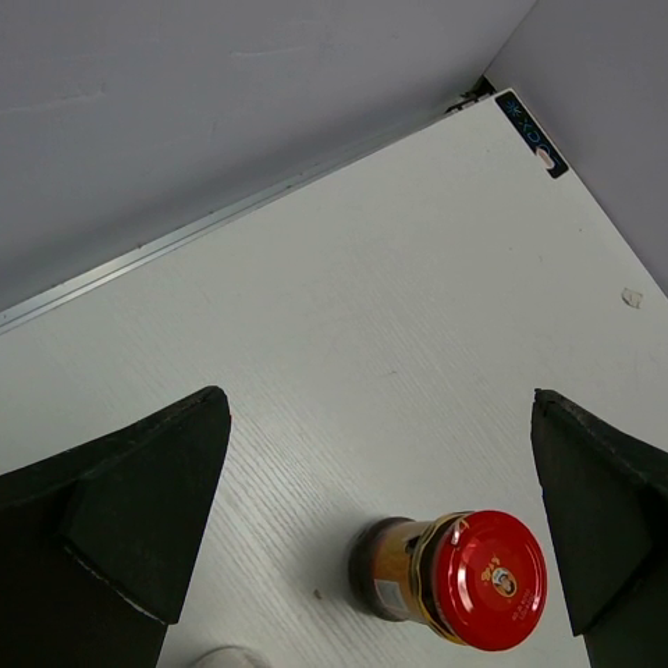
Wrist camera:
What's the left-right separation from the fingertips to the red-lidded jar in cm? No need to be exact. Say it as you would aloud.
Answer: Right four centimetres.
